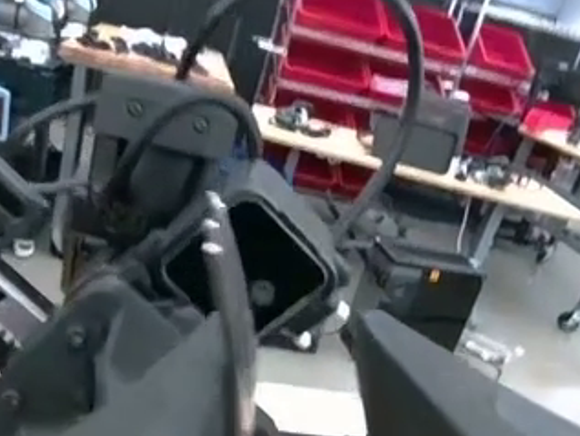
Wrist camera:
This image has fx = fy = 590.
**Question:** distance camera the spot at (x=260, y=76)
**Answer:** The range from the camera to the spot at (x=260, y=76) is 3.922m.

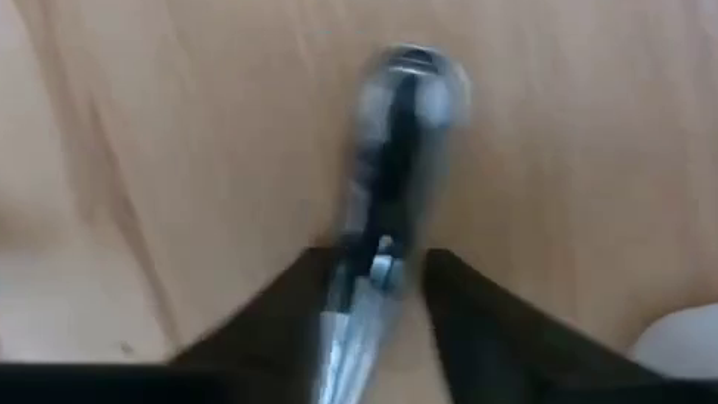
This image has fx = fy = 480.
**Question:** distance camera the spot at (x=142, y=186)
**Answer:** The range from the camera to the spot at (x=142, y=186) is 0.070m.

